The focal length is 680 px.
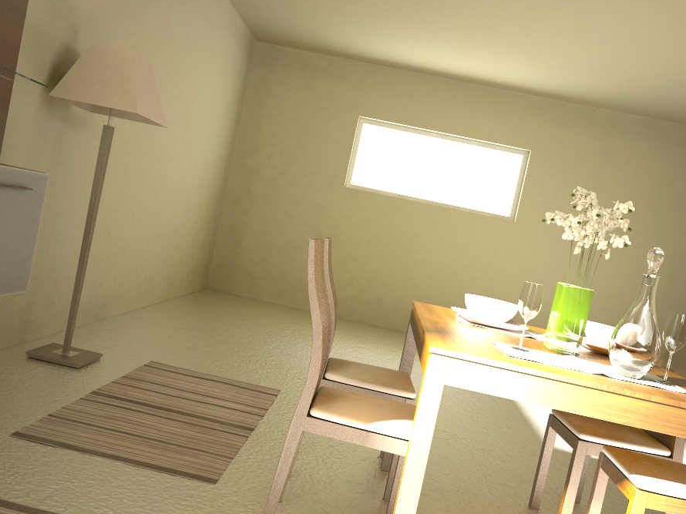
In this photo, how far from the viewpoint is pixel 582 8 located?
198 inches

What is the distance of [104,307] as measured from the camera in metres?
5.18

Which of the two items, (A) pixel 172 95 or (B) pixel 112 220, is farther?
(A) pixel 172 95

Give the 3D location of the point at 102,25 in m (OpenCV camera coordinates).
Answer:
(-1.48, -1.43, 4.22)

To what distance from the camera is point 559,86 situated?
7.26 m

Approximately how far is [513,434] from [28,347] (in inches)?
119

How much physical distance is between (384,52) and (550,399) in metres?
6.00

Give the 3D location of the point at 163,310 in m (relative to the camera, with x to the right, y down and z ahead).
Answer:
(-1.61, 0.49, 6.14)

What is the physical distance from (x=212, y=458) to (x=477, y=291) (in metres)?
5.53

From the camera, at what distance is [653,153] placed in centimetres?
780

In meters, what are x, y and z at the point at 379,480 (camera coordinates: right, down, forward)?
(0.16, 1.00, 3.06)

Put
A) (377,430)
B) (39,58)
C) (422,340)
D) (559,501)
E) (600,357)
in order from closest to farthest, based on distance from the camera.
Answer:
(377,430) < (422,340) < (600,357) < (559,501) < (39,58)

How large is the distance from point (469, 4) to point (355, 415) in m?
4.15

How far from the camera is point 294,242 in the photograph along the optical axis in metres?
8.10

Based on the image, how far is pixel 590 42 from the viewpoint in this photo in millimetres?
5707

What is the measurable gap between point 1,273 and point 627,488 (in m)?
2.62

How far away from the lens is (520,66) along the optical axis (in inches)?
269

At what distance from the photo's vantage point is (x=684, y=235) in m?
7.81

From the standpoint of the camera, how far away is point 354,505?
2.72 m

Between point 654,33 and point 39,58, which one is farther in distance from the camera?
point 654,33

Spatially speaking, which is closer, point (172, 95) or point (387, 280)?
point (172, 95)

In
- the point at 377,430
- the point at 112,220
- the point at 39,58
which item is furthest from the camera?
the point at 112,220

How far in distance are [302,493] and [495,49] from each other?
4972 millimetres
